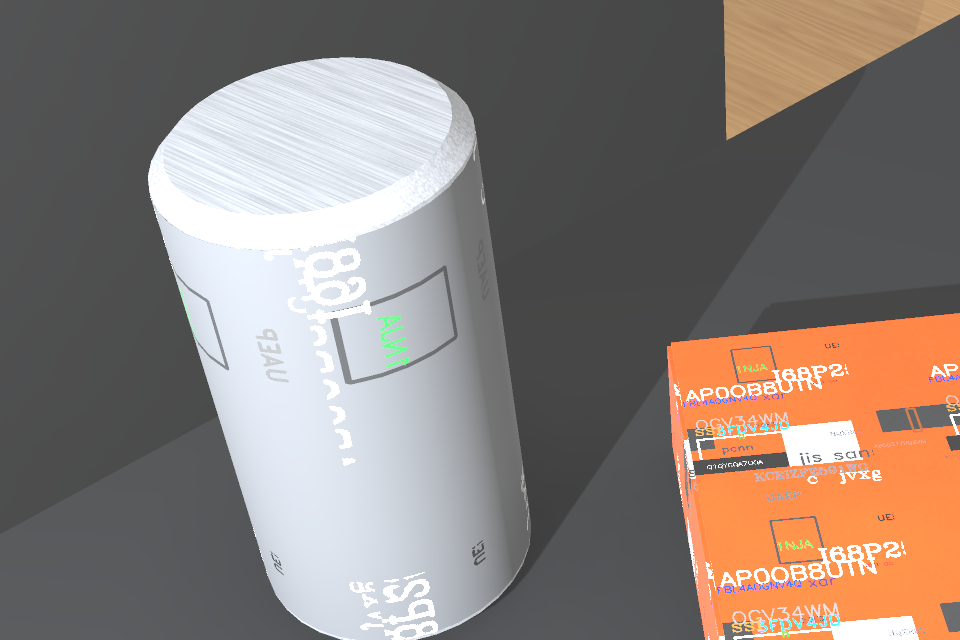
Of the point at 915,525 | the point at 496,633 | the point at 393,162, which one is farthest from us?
the point at 496,633

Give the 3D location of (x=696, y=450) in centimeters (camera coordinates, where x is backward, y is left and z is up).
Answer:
(-33.7, -4.9, -2.9)

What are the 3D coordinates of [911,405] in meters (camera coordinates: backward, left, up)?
(-0.340, -0.098, -0.019)

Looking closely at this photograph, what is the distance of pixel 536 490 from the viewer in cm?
38.3

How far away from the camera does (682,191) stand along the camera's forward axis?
1.570 ft

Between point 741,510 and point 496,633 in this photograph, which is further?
point 496,633

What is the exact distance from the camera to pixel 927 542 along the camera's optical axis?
309 millimetres

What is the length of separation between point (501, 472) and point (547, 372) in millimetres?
86

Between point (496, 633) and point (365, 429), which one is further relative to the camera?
point (496, 633)

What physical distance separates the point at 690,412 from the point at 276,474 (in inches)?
3.84

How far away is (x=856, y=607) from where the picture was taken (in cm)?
29.8

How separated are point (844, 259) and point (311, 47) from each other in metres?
0.41

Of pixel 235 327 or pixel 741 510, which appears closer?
pixel 235 327

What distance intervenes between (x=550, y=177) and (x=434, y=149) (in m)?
0.65

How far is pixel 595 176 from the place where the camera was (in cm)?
96.0

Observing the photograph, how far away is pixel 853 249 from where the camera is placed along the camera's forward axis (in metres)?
0.45

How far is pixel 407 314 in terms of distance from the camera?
0.951 ft

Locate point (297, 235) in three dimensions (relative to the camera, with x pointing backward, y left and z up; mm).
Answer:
(-274, 33, 15)

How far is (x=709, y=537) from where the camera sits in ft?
1.04

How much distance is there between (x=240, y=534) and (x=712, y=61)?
0.67 meters

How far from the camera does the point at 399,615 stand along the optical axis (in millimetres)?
339

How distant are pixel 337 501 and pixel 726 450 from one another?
88mm

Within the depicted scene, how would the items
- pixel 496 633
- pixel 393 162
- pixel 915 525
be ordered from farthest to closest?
pixel 496 633 → pixel 915 525 → pixel 393 162
